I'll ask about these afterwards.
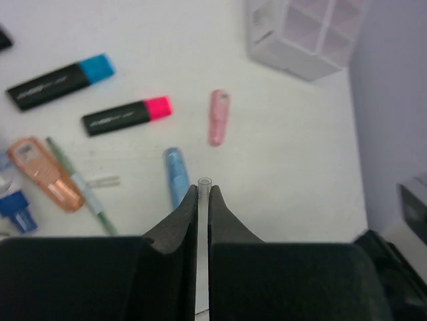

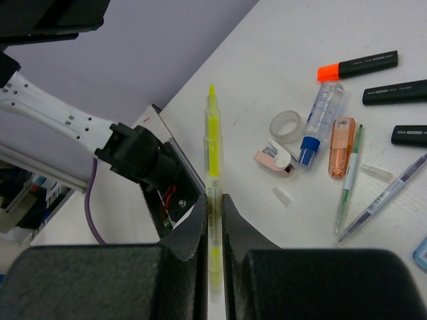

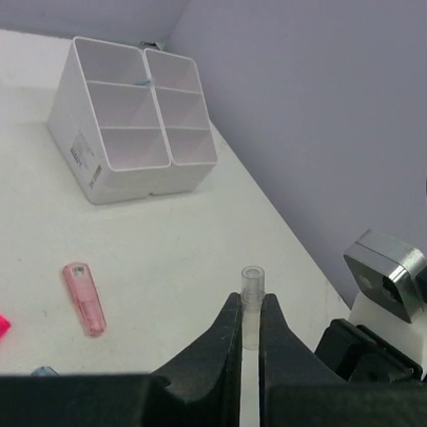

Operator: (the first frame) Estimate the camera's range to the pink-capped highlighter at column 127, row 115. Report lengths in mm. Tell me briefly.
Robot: Around 300 mm.
